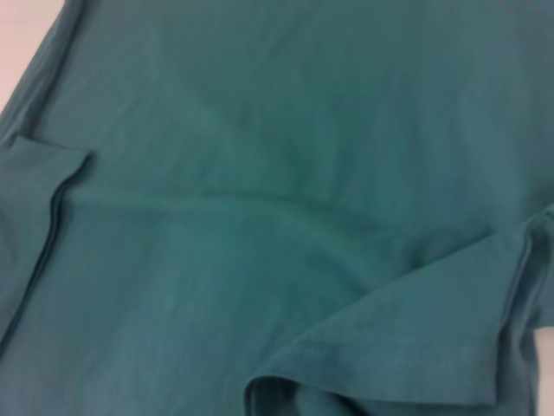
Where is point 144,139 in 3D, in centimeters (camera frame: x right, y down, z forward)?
(-9.5, -4.7, 36.0)

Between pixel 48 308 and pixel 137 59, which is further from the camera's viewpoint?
pixel 137 59

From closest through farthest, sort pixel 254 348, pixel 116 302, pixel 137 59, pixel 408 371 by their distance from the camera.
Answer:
pixel 408 371
pixel 254 348
pixel 116 302
pixel 137 59

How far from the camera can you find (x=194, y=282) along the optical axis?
0.933ft

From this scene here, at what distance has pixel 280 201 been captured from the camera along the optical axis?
0.946 feet

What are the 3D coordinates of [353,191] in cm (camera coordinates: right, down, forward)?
(3.7, -1.0, 27.4)

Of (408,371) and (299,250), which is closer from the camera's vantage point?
(408,371)

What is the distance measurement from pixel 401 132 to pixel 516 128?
56 mm

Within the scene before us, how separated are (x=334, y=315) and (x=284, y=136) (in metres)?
0.121

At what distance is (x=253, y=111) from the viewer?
33.3cm

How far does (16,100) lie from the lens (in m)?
0.445

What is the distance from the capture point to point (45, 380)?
0.958 feet

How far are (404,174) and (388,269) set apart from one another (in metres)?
0.053

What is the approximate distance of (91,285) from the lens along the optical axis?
0.312 metres

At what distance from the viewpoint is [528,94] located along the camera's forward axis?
0.864ft

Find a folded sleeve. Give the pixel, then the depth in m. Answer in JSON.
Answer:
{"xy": [407, 346], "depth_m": 0.215}

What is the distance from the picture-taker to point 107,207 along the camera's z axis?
1.112 feet

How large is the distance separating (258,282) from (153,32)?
9.80 inches
